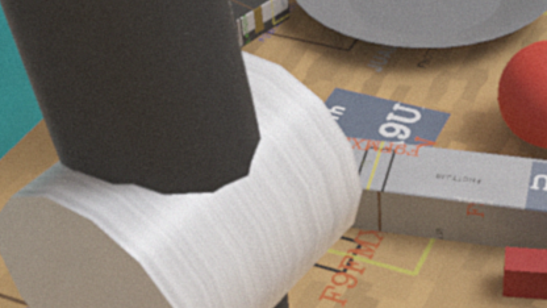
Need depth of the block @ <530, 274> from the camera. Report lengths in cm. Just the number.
63.0
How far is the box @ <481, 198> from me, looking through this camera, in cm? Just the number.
66.2
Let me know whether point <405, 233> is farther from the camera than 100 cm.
No
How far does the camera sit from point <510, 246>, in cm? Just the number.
67.5
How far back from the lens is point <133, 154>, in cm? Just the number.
37.1
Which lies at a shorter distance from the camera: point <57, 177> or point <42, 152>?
point <57, 177>
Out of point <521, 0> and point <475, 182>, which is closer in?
point <475, 182>
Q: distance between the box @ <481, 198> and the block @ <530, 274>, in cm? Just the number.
5.9
